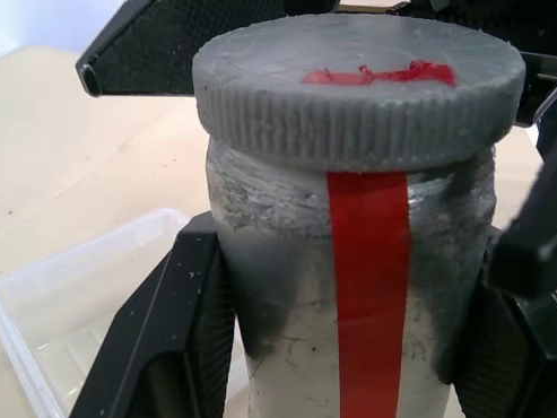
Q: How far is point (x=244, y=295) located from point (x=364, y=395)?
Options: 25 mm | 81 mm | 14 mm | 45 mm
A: 25 mm
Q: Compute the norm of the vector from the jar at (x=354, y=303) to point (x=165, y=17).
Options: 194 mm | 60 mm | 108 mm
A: 60 mm
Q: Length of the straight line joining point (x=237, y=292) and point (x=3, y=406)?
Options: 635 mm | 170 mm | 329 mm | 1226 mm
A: 170 mm
